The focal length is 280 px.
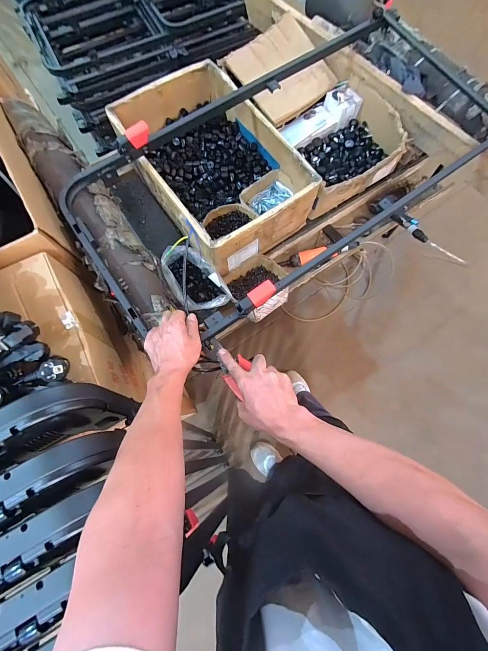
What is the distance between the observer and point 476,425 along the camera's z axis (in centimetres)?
134.7

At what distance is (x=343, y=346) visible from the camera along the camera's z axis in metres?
1.427

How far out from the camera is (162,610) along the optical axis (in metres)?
0.231

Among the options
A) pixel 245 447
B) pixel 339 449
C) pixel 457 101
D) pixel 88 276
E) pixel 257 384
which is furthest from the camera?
pixel 245 447

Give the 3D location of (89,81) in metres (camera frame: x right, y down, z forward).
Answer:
(-0.651, -1.027, 1.193)

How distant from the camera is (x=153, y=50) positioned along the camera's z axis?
127.8 cm

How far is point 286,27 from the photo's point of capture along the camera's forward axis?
88.4cm

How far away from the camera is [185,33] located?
125.1 centimetres

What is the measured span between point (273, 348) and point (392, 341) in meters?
0.635

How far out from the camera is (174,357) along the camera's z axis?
500mm

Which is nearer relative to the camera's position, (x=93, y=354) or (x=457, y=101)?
(x=93, y=354)

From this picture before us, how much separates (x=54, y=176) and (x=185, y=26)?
1108 mm

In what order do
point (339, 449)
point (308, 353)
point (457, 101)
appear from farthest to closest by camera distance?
point (308, 353)
point (457, 101)
point (339, 449)

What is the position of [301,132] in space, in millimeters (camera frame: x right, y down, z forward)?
(181, -606, 891)

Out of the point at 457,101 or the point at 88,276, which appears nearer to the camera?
the point at 88,276

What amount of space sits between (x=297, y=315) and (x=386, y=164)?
812 millimetres

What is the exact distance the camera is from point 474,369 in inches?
60.24

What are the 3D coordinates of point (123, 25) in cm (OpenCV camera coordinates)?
(-63.7, -158.4, 150.0)

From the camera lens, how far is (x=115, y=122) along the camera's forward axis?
0.733m

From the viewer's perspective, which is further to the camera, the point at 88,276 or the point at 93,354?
the point at 88,276

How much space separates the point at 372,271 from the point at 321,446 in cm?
138.7

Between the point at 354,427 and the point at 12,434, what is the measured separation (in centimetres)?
133.4

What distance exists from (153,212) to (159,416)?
28.06 inches
